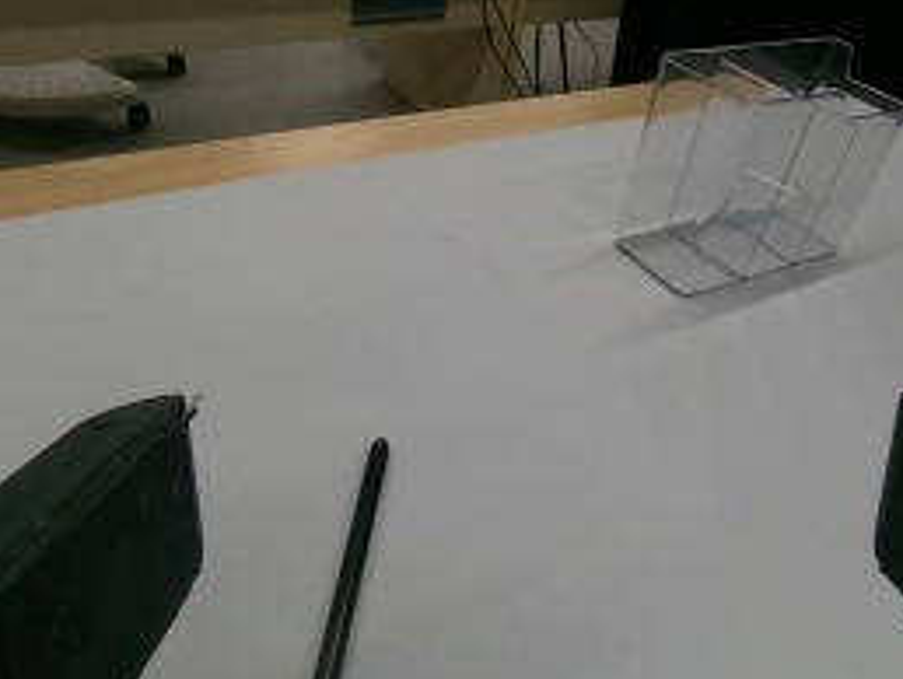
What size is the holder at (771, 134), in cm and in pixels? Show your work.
Actual span ≈ 13.5 cm
Edges: (730, 286), (796, 39)
Apparent span = √((796 - 730)² + (286 - 39)²) = 256 px
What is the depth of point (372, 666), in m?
0.214
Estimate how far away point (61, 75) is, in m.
1.671
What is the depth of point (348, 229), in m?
0.392
